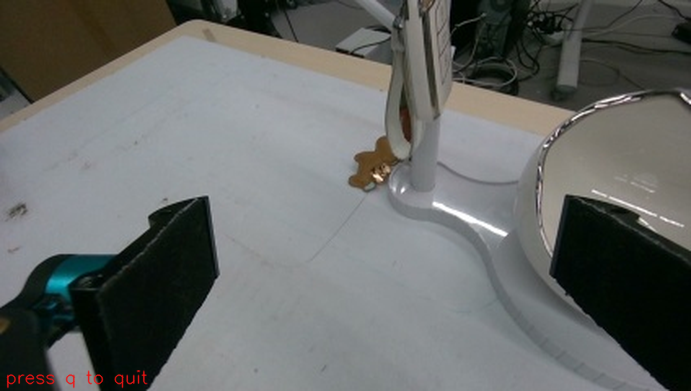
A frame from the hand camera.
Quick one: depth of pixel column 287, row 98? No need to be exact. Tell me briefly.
I'd estimate 17in.
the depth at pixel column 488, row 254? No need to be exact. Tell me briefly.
Roughly 10in from the viewpoint.
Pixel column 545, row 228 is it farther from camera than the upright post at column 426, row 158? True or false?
False.
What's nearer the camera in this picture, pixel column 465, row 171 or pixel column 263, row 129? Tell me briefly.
Closer: pixel column 465, row 171
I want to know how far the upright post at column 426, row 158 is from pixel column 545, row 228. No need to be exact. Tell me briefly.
approx 4in
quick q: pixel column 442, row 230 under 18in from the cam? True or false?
True.
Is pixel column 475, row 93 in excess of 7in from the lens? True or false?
True.
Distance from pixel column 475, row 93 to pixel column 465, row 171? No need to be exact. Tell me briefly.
My estimate is 6in.
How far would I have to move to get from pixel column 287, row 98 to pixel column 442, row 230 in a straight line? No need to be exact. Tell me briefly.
Close to 10in.
